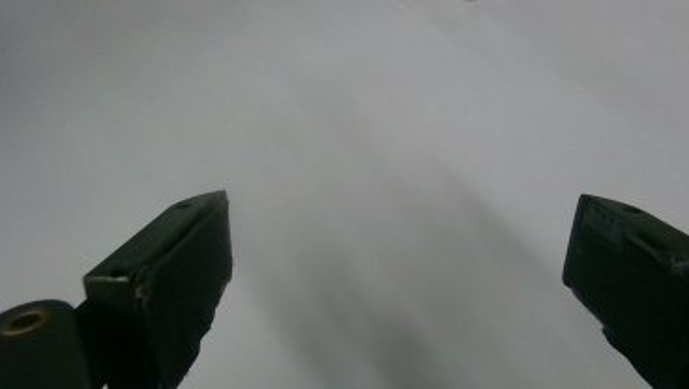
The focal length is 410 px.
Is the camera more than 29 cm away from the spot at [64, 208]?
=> nope
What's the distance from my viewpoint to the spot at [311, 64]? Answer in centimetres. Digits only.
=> 24.1
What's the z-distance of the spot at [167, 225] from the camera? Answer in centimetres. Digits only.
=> 7.8
